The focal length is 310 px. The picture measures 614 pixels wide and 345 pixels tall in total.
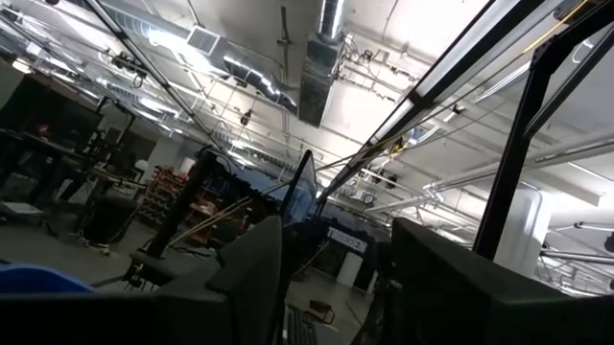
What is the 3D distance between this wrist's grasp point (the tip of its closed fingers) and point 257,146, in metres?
5.163

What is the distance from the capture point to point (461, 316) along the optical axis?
0.215ft

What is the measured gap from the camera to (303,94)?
3.235 metres

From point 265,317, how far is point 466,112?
10.870 feet

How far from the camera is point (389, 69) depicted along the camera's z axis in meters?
2.786

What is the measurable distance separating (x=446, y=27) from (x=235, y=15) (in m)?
1.961

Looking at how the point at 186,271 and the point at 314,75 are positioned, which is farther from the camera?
the point at 314,75

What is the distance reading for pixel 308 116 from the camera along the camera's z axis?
362.9 cm

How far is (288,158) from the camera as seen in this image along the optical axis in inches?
206.66

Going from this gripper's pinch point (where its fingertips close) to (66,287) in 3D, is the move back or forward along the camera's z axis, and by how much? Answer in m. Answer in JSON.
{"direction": "forward", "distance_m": 0.376}

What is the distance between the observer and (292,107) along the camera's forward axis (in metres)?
3.650

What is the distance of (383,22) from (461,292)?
268.7 cm

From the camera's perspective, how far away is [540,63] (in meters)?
0.602

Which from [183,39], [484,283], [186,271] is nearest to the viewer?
[484,283]

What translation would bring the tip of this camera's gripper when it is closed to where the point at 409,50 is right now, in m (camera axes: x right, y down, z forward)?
(0.810, -1.051, 2.440)

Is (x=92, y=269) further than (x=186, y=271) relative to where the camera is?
Yes

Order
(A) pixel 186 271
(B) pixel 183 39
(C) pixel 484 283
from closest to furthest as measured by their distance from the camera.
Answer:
(C) pixel 484 283 < (A) pixel 186 271 < (B) pixel 183 39

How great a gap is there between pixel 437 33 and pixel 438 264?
8.609 ft

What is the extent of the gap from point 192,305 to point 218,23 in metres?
3.717

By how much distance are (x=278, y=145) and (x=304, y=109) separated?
70.11 inches

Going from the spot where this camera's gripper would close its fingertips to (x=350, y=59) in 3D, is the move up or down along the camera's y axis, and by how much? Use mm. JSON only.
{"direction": "up", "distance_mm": 1089}

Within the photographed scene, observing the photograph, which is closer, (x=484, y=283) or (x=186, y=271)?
(x=484, y=283)

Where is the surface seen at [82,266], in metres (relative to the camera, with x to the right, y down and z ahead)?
(-1.947, 0.784, 2.626)

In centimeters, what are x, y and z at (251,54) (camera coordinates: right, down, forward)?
(-63.5, -133.1, 339.9)

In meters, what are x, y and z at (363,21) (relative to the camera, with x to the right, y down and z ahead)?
(0.429, -1.235, 2.480)

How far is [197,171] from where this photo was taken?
39.37 inches

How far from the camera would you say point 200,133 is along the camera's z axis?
4955 millimetres
